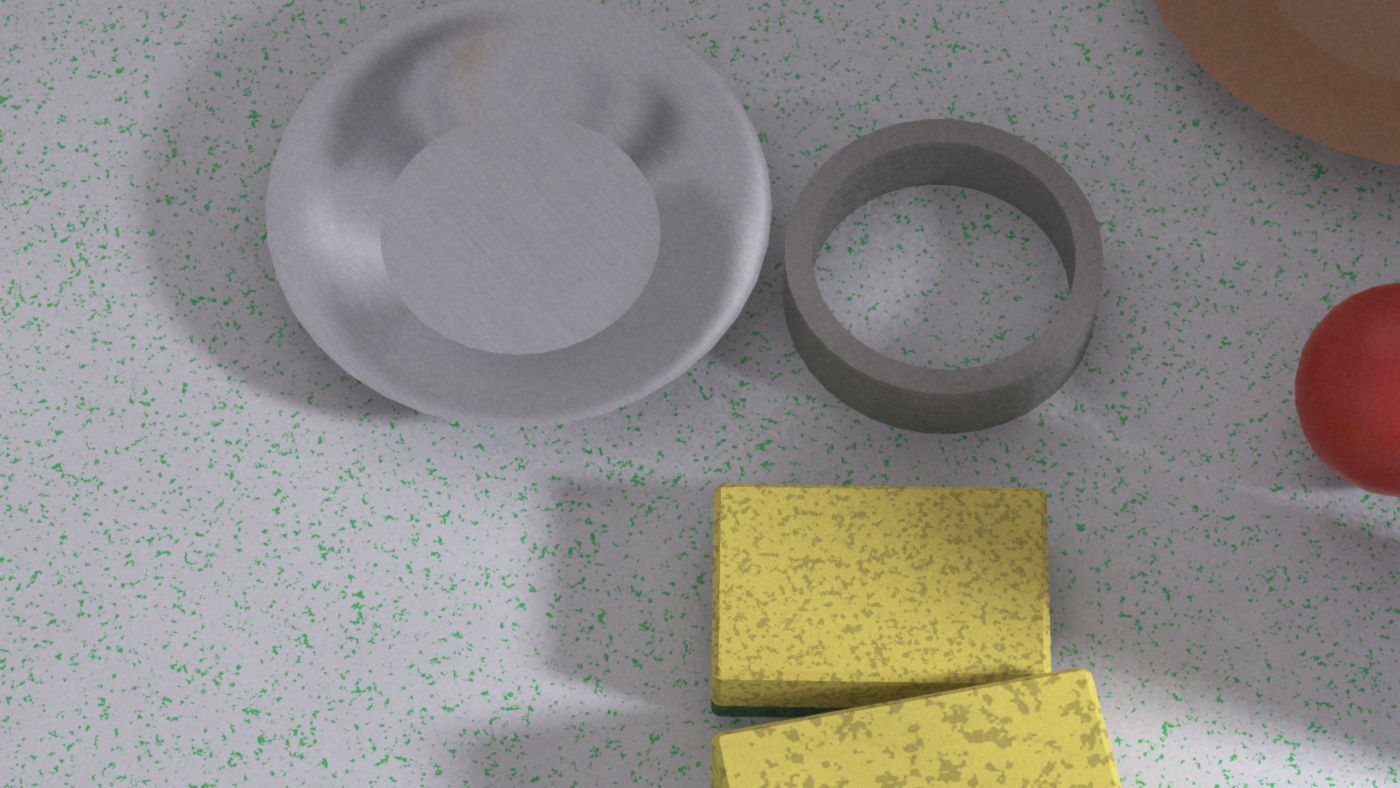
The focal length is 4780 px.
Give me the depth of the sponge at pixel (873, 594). About 1.32 metres.
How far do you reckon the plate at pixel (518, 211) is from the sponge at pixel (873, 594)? Close to 0.17 metres.
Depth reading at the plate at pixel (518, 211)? The plate at pixel (518, 211) sits about 1.40 metres away.
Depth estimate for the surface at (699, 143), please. Somewhere near 1.41 metres.
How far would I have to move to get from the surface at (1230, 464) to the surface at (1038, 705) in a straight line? About 0.12 metres apart.
